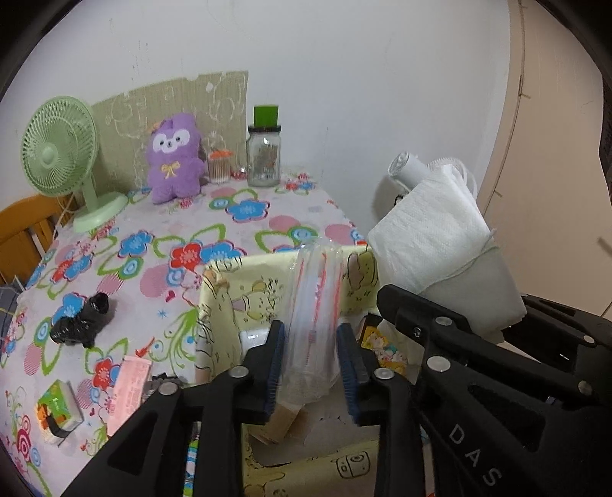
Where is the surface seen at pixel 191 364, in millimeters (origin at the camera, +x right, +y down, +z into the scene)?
(-115, 96, 198)

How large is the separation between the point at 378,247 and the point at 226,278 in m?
0.111

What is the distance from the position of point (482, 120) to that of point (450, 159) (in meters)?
0.435

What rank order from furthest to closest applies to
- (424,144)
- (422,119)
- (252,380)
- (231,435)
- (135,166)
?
(424,144)
(422,119)
(135,166)
(252,380)
(231,435)

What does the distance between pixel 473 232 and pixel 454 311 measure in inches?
1.38

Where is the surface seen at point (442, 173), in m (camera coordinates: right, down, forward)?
(0.065, -0.045, 0.094)

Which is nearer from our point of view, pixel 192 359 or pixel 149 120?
pixel 192 359

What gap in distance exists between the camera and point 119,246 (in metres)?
0.318

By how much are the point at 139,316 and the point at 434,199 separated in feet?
1.012

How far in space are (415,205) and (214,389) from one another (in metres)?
0.117

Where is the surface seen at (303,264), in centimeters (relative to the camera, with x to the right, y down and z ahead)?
(-0.3, -0.2, 14.3)

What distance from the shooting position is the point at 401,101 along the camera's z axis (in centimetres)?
56.7

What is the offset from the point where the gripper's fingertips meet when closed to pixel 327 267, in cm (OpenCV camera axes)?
(1.1, -3.5, 0.7)

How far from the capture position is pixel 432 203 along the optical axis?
97 mm

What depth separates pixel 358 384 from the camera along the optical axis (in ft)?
0.230

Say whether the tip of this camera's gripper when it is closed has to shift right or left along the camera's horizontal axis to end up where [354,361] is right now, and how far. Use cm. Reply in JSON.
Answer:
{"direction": "right", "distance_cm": 1.8}

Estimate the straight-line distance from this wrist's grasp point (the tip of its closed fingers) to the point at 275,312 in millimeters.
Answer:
83

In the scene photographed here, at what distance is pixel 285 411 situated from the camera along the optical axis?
15.4cm

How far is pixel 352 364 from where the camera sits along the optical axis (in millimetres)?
82

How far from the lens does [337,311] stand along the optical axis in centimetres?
12.6

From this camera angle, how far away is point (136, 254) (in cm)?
30.6

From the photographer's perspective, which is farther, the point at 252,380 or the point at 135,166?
the point at 135,166

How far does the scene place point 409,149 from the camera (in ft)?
2.281

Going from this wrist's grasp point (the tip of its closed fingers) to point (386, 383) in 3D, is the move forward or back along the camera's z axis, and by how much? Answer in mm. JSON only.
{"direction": "back", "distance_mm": 62}

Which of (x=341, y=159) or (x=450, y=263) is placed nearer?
(x=450, y=263)

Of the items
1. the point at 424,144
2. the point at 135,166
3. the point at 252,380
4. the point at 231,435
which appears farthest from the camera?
the point at 424,144

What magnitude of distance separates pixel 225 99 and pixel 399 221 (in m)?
0.571
